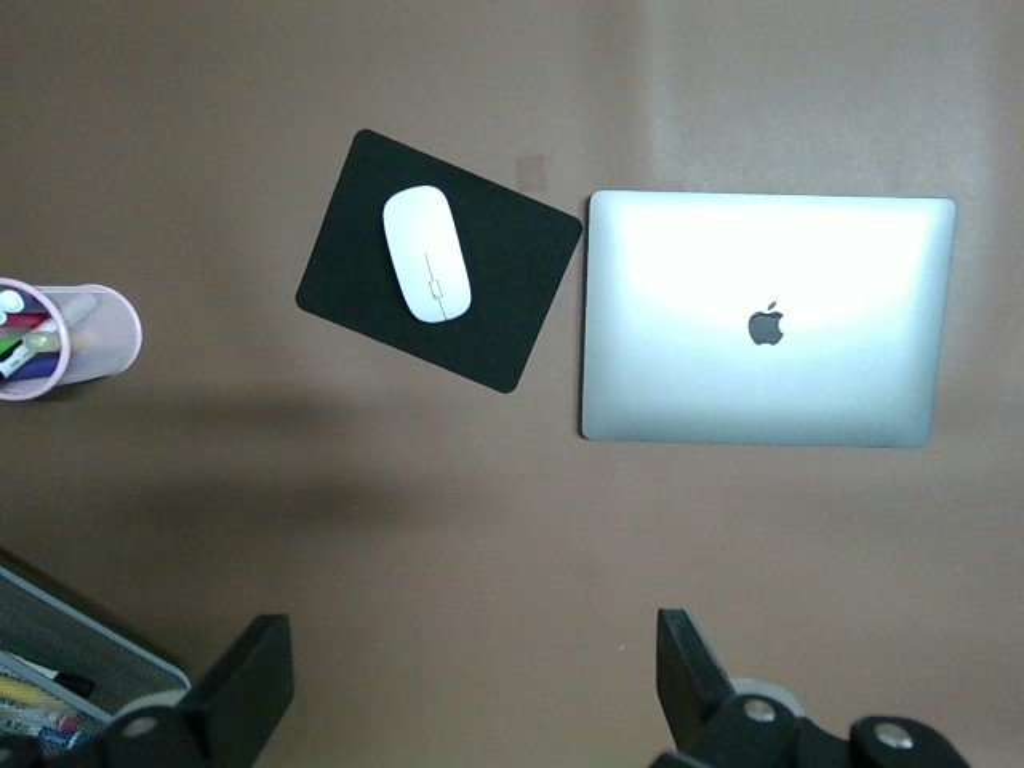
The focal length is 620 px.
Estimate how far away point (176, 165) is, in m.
0.521
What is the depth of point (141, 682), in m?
0.547
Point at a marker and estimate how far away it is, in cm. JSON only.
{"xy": [16, 300], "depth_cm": 42.6}
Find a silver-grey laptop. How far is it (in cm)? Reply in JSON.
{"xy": [756, 319], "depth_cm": 52.2}
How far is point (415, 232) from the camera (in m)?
0.501
